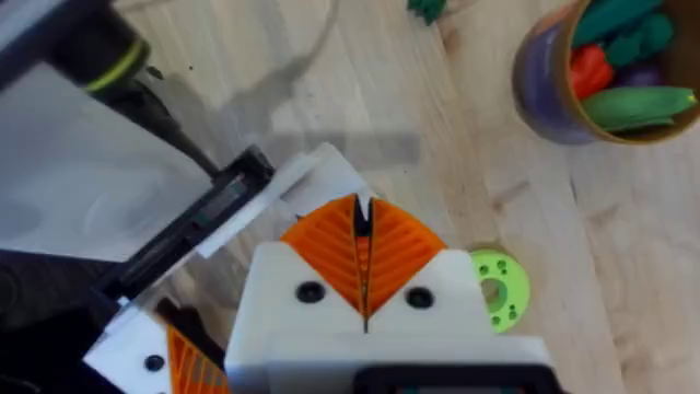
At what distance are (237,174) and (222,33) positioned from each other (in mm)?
224

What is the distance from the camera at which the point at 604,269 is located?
0.443 meters

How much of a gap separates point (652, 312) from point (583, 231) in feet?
0.445

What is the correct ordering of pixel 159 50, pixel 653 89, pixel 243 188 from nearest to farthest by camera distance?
pixel 243 188 → pixel 653 89 → pixel 159 50

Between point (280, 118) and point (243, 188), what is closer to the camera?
point (243, 188)

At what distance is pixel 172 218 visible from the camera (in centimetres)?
19.3

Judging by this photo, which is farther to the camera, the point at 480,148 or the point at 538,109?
the point at 480,148

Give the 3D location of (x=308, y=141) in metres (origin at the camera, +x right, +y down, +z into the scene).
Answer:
(-0.044, -0.048, 0.385)

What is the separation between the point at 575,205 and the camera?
428mm

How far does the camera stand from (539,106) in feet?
1.193

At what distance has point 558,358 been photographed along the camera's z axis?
17.79 inches

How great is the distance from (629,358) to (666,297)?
0.270ft

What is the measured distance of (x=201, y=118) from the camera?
0.370 m

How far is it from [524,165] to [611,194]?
0.353 ft

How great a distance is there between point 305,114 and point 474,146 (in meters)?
0.172

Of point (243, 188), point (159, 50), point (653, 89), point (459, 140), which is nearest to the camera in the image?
point (243, 188)

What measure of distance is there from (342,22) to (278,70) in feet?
0.246

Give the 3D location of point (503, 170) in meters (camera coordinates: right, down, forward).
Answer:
(0.154, -0.022, 0.413)

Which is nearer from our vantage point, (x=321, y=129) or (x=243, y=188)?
(x=243, y=188)

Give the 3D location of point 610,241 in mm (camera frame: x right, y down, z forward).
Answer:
(282, 55, 439)

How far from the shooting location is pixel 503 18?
392 millimetres

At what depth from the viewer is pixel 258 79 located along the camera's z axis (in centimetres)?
37.1

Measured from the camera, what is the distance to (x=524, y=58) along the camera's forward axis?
377 mm
